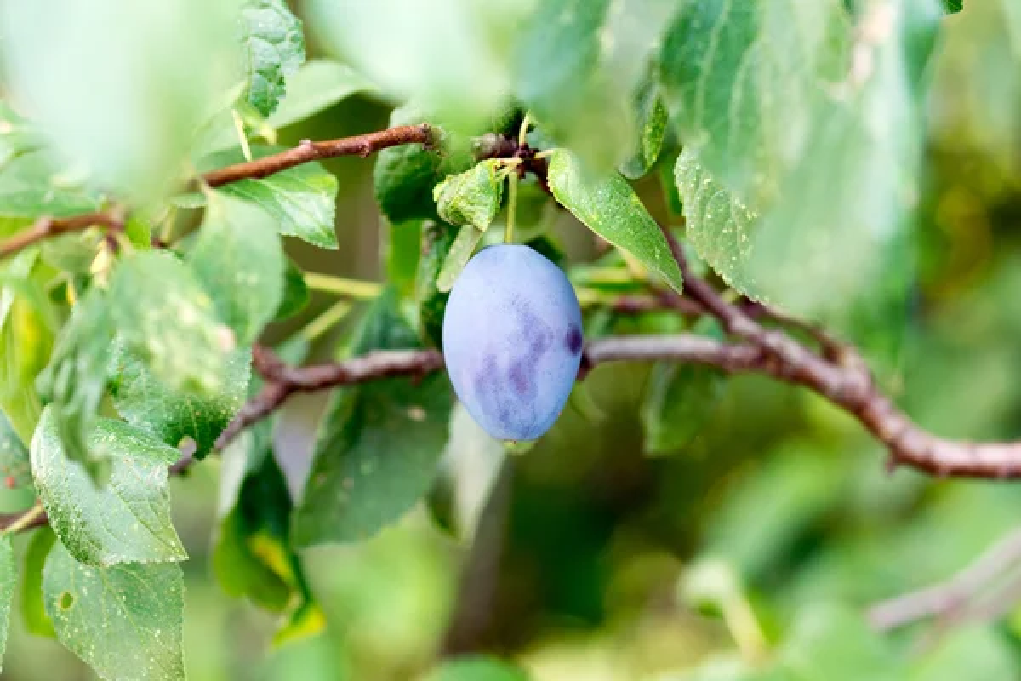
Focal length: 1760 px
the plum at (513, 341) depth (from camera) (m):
0.379
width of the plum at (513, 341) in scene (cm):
3.0
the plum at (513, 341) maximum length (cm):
4.2
